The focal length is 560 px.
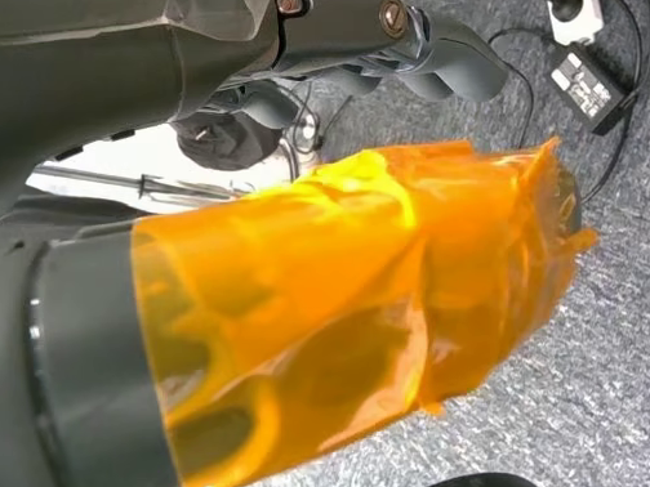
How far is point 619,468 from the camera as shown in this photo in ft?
1.742

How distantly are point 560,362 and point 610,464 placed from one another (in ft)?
0.355

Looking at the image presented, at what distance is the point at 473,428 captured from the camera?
0.682m

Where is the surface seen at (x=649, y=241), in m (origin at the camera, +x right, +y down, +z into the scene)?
(0.320, -0.002, 0.529)

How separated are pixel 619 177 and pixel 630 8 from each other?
0.594 ft

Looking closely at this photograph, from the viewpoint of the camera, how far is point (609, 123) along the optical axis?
55.9cm

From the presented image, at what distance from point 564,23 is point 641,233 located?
0.250 meters

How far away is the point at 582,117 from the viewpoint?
57.5 cm

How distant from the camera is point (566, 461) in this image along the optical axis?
57.6cm

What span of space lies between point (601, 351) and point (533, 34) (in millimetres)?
382

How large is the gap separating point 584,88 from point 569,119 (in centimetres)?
5.0

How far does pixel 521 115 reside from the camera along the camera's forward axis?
0.674m

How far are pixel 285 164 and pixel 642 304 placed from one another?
0.631 meters

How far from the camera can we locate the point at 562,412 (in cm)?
58.6

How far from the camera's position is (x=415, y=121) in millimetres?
836

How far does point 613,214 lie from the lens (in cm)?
56.3

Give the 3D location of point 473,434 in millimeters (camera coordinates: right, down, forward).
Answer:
(183, 234, 681)

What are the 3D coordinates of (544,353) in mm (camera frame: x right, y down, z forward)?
(247, 123, 613)
